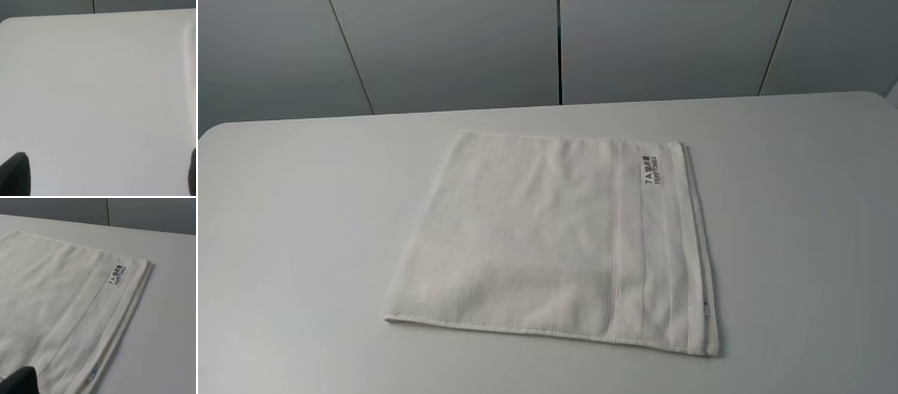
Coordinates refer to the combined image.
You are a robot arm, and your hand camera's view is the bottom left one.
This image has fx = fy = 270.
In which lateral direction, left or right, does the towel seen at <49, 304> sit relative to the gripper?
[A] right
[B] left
B
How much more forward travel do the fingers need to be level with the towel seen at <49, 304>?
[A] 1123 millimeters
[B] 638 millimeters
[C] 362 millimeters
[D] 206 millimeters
C
